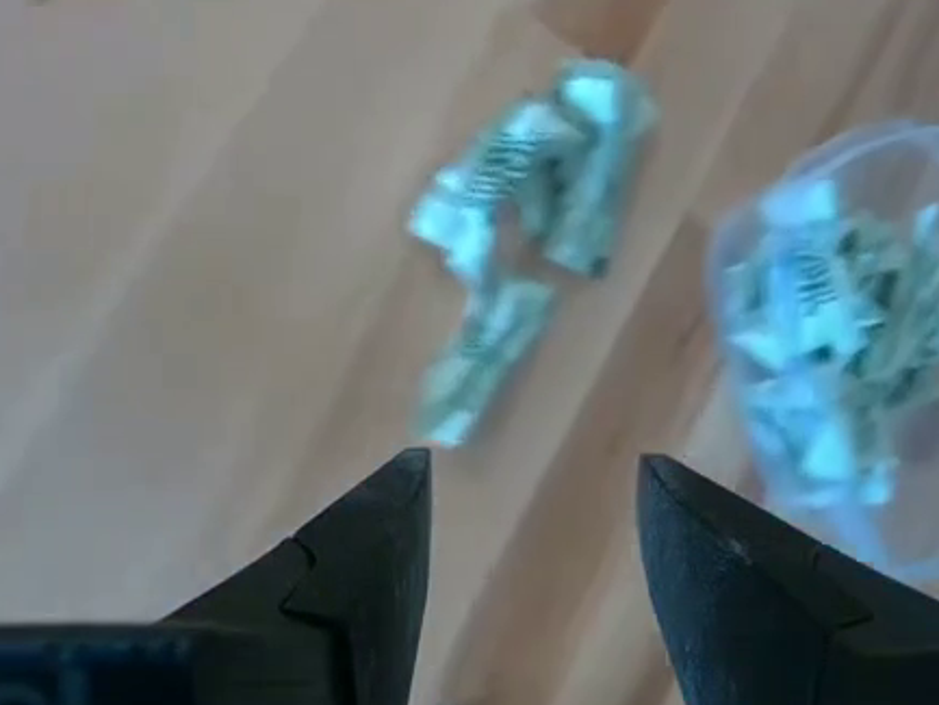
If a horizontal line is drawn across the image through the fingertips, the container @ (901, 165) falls above it.
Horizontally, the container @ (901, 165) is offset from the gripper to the right.
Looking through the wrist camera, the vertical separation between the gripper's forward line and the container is 4 cm up.
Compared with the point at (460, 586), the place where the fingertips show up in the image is higher.
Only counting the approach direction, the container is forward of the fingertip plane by 20 cm.
